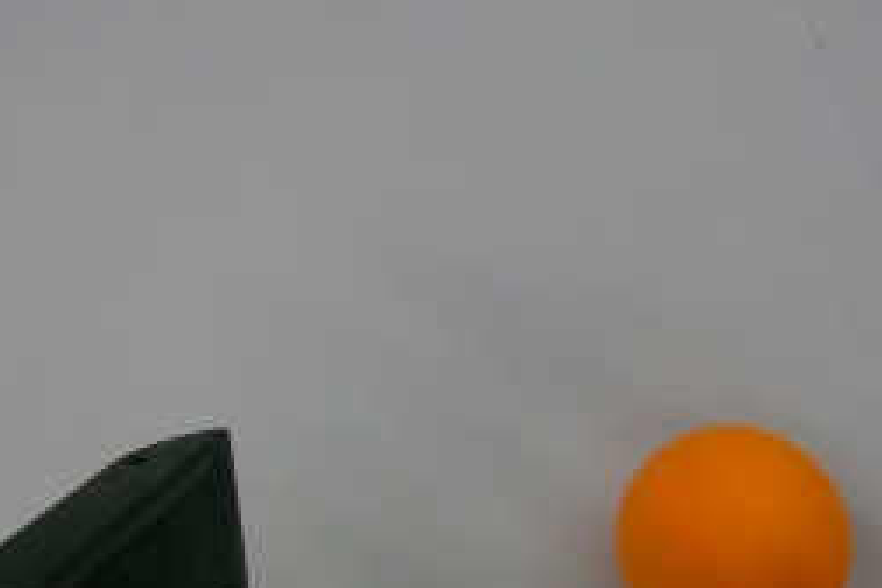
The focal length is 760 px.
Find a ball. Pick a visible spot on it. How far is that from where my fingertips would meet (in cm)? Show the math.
Where the fingertips would meet: pixel (594, 456), depth ≈ 11.2 cm
Ball: pixel (736, 540), depth ≈ 12.5 cm
Ahead = object depth - fingertip depth = 12.5 - 11.2 = 1.3 cm
Right of the fingertips ≈ 2.4 cm
Down from the fingertips ≈ 1.5 cm
Total distance = √(ahead² + right² + down²) = √(1.3² + 2.4² + 1.5²) = 3.1 cm
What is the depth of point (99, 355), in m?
0.174
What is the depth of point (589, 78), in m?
0.219
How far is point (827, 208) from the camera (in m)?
0.198
